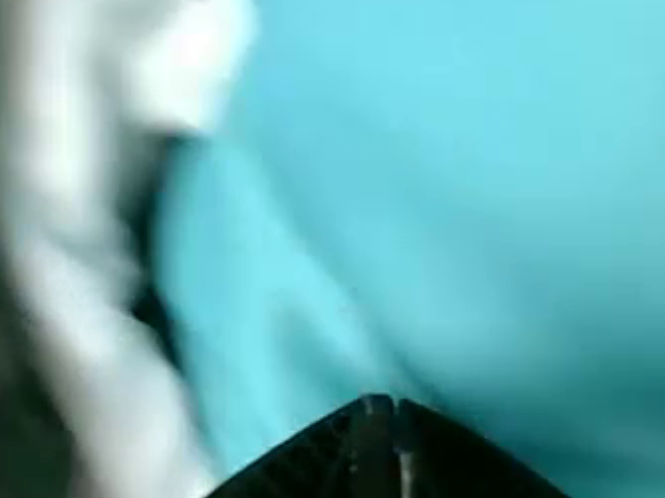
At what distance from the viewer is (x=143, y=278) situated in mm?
162

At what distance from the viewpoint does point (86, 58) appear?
15.0 cm

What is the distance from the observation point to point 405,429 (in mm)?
124

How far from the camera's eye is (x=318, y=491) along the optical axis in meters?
0.111

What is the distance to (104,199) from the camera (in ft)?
0.517

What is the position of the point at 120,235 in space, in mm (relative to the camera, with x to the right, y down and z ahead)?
(-36, -2, 160)

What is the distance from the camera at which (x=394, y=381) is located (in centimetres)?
14.1

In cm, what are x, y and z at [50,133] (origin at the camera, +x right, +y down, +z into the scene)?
(-4.5, -1.9, 15.3)

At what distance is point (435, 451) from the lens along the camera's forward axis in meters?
0.119

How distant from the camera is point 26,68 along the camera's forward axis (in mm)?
149

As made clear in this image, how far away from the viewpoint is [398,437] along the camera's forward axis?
12.3 cm

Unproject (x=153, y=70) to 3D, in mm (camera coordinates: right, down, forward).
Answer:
(-29, -29, 151)
